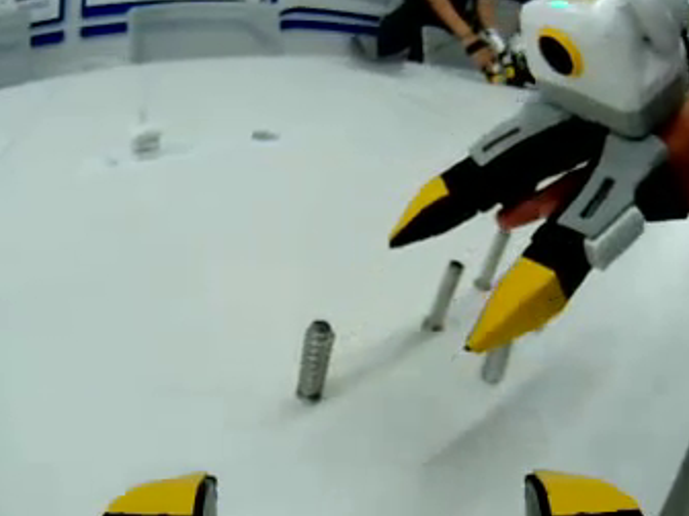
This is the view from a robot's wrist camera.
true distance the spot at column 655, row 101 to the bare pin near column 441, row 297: 194 millimeters
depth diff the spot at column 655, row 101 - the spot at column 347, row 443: -79 millimeters
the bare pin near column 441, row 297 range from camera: 300 millimeters
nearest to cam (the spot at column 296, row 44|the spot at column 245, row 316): The spot at column 245, row 316
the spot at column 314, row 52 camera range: 2437 millimeters
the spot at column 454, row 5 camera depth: 1396 millimeters
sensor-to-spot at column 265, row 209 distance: 419 millimeters
